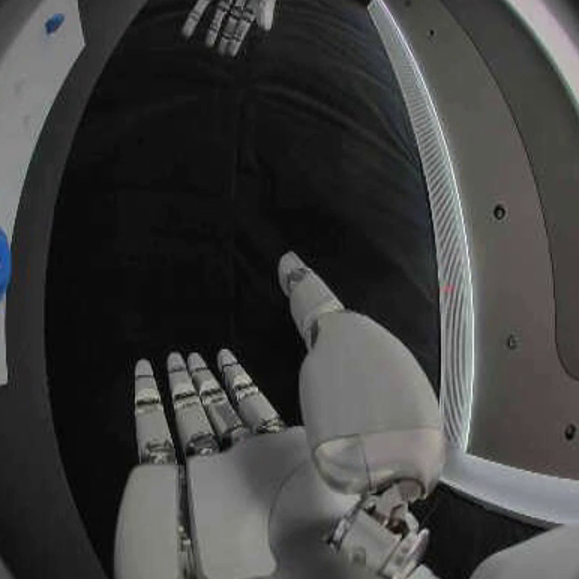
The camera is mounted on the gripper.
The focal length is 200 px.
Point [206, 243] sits 56.7 cm from the camera.
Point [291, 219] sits 67.6 cm from the camera.
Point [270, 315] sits 61.5 cm from the camera.
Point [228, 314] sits 57.0 cm from the camera.
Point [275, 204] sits 66.0 cm from the camera.
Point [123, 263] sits 46.5 cm from the camera.
